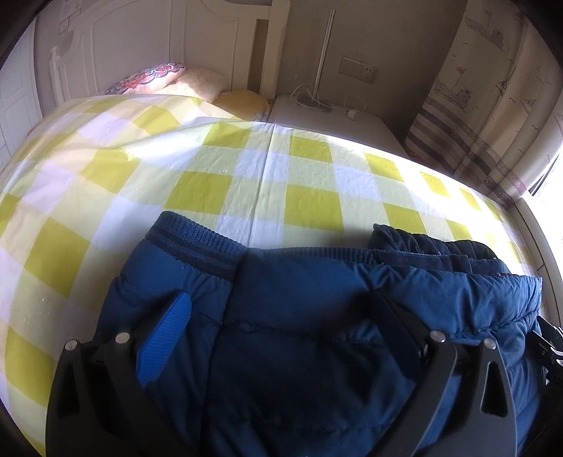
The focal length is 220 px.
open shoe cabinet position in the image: not visible
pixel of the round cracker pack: can't see any round cracker pack
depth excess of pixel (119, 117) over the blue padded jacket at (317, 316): 9.6 cm
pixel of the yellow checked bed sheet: (211, 169)
